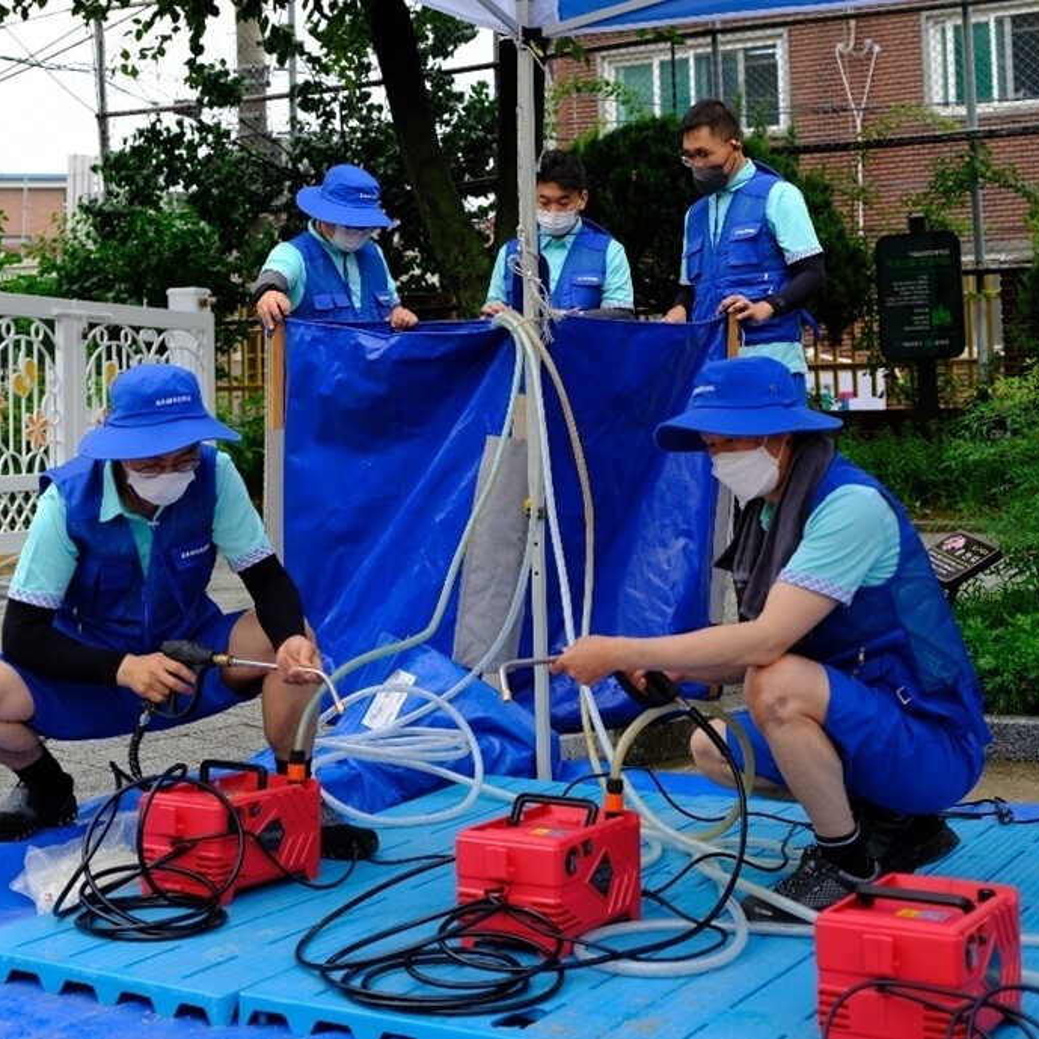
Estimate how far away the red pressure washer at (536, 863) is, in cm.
306.1
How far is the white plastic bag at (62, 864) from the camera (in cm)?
367.6
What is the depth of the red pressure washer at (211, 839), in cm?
341.6
